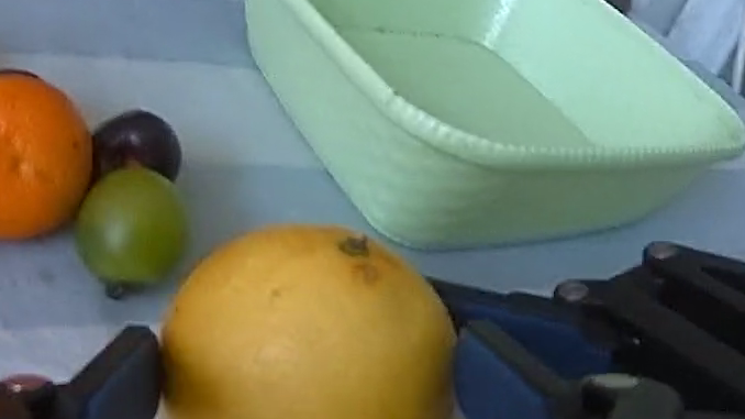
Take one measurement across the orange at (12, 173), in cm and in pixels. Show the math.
Actual span ~ 4.0 cm
Edges: (12, 76), (12, 239)
Span in the image = 239 - 76 = 163 px
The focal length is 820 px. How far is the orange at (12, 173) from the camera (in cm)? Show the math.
Distance = focal length * actual span / span in the image = 820 * 4.0 / 163 = 20.1 cm
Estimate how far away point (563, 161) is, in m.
0.217
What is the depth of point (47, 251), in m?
0.202
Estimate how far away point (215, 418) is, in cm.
14.0
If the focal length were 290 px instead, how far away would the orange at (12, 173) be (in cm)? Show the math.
Distance = focal length * actual span / span in the image = 290 * 4.0 / 163 = 7.1 cm
